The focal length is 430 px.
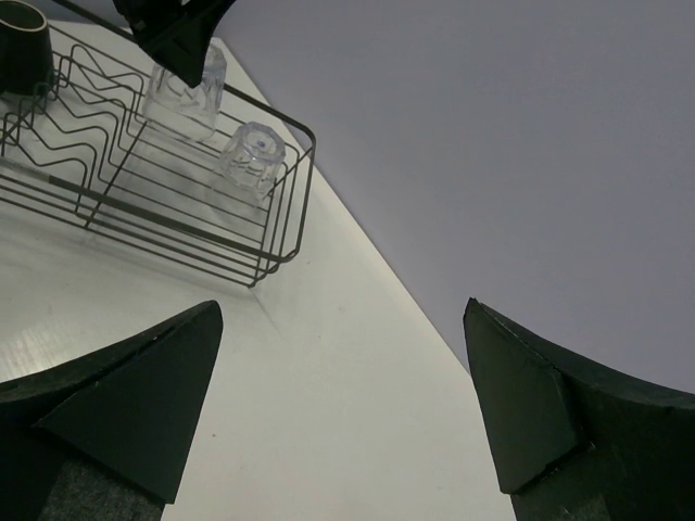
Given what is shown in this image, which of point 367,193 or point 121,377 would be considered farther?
point 367,193

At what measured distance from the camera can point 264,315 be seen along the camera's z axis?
0.536 m

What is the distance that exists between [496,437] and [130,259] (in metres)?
0.469

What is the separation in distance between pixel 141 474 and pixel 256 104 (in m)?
0.571

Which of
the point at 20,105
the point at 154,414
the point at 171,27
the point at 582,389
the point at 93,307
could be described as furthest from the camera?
the point at 20,105

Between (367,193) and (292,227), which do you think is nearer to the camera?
(292,227)

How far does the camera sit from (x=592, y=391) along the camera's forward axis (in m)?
0.072

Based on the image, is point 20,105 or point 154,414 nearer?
point 154,414

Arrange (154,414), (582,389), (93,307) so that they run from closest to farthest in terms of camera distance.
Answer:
(582,389) → (154,414) → (93,307)

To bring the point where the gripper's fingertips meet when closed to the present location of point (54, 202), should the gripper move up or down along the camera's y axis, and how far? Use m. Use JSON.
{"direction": "up", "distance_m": 0.081}

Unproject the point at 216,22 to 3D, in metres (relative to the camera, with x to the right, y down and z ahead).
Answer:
(-0.126, -0.214, 0.382)

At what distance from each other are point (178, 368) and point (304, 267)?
50.5cm

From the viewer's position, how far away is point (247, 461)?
1.408 ft

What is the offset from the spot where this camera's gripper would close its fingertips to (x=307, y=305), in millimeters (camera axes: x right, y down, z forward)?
(-60, 45, 433)

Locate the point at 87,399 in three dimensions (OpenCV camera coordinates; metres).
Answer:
(-0.049, 0.026, 0.077)

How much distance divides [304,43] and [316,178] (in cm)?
22.3

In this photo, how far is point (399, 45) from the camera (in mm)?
606

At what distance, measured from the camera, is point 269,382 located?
1.609 ft

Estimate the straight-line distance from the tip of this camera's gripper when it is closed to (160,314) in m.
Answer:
0.380

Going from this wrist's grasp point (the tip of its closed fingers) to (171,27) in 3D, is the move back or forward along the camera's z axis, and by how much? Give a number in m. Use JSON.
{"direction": "forward", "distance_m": 0.212}

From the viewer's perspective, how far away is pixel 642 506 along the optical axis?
6.1 cm

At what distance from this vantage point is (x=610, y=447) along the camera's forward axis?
6.4cm

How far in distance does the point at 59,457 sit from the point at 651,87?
1.833 ft

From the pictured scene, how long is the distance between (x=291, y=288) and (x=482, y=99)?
35.6cm

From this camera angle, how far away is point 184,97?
0.458 metres

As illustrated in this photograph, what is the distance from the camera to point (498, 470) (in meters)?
0.115

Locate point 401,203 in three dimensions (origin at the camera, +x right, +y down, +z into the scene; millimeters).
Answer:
(72, -88, 681)
